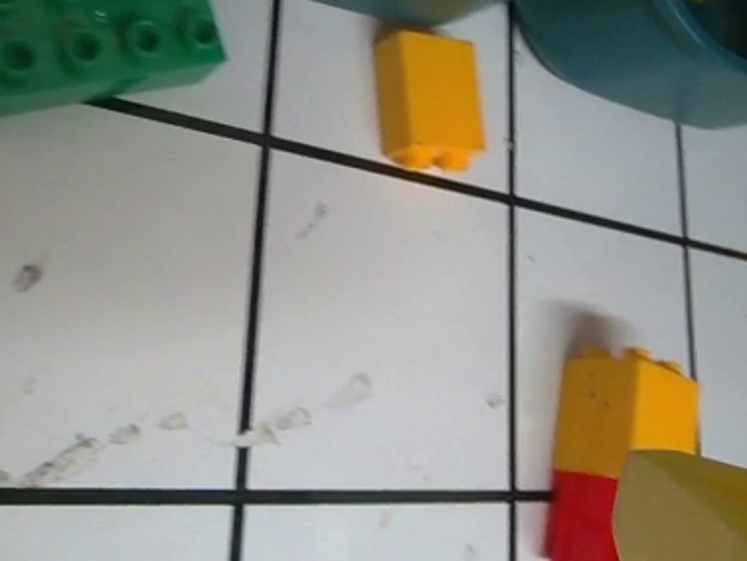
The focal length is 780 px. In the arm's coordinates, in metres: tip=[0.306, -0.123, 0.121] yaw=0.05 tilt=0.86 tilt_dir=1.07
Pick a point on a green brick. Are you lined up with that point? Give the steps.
Green brick: at (85, 34)
Going straight down, the gripper lands at: (49, 440)
Gap right in the picture ≈ -0.004 m
Gap up in the picture ≈ 0.094 m
Picture right, in the arm's axes = (cos(yaw), sin(yaw)) = (cos(0.05), sin(0.05)) = (0.999, 0.050)
Picture up, in the arm's axes = (-sin(yaw), cos(yaw)) = (-0.050, 0.999)
Move = gap right × picture right + gap up × picture up = -0.004 × (0.999, 0.050) + 0.094 × (-0.050, 0.999) = (-0.009, 0.094) m
Target = tip + move = (0.306, -0.123) + (-0.009, 0.094) = (0.297, -0.029) m
Length of the move = √((-0.009)² + 0.094²) = 0.094 m
Lined up (within 0.02 m)? 0.094 ≥ 0.02, so no
